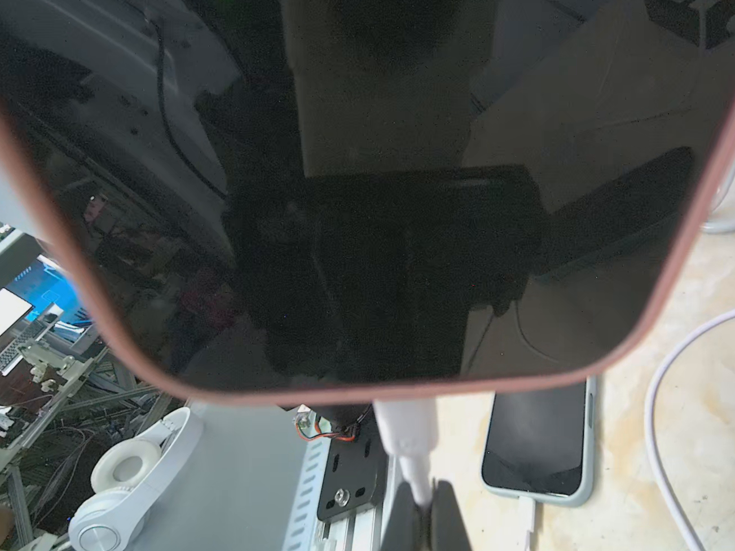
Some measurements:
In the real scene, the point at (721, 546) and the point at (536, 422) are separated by 103mm, point to point.
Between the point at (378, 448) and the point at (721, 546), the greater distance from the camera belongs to the point at (378, 448).
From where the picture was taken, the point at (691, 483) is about 163mm away.
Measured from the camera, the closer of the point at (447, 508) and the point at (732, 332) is the point at (447, 508).
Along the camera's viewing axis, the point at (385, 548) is 72mm out.
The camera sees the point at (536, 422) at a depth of 234mm.
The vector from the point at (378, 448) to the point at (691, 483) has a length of 219mm.
